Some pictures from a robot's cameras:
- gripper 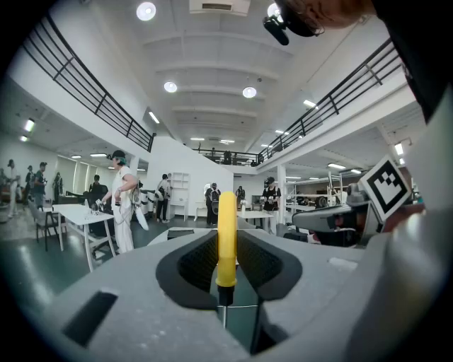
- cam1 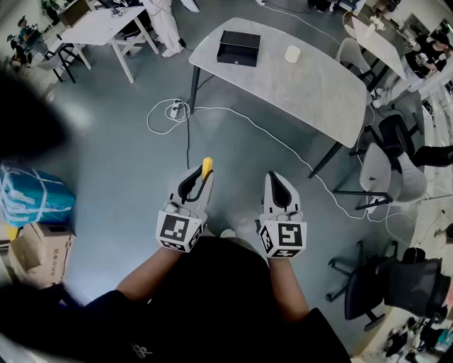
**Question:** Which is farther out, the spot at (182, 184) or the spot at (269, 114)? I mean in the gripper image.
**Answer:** I'd go with the spot at (269, 114).

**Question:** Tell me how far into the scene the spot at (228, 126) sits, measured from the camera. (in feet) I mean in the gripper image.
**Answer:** About 25.0ft from the camera.

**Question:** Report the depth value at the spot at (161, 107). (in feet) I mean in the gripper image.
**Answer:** 15.2ft from the camera.

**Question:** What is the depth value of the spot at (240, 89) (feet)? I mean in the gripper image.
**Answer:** Close to 15.2ft.

